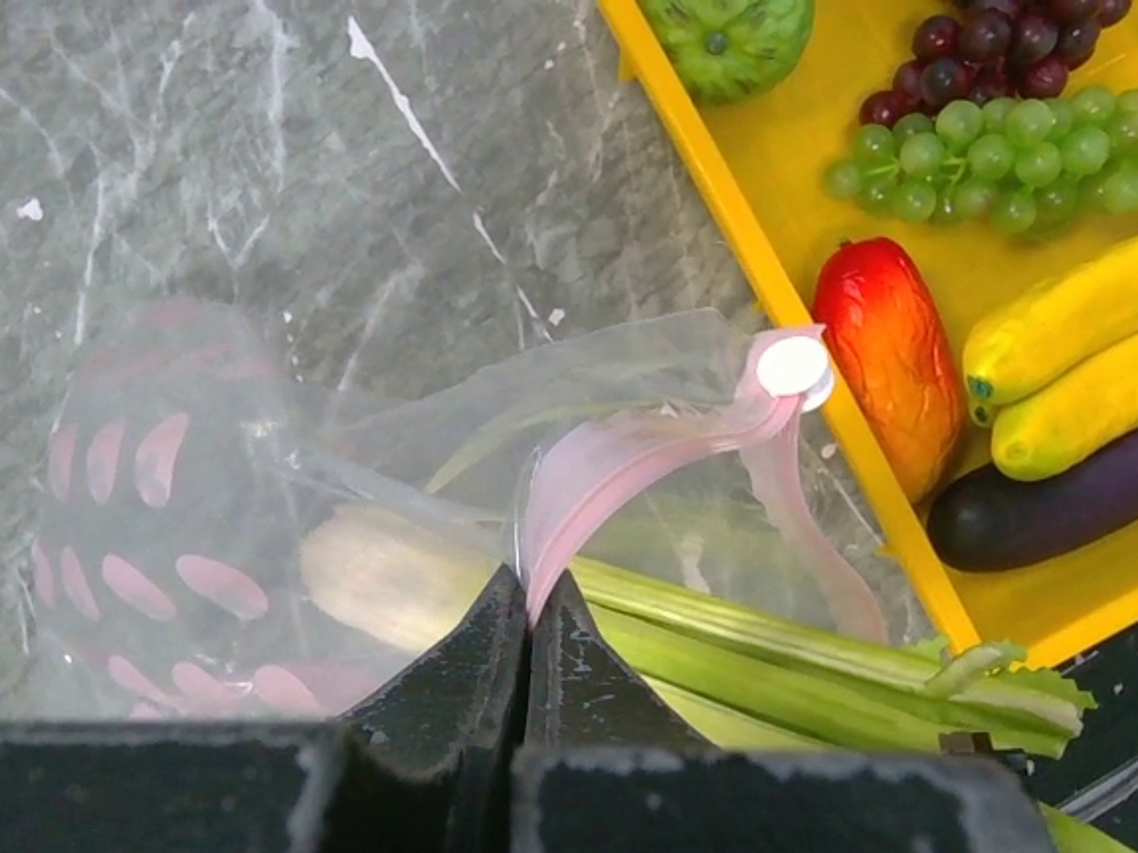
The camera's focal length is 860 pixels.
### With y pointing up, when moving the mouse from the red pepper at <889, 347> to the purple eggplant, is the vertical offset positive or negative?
Negative.

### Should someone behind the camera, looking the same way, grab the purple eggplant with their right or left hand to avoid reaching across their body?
Right.

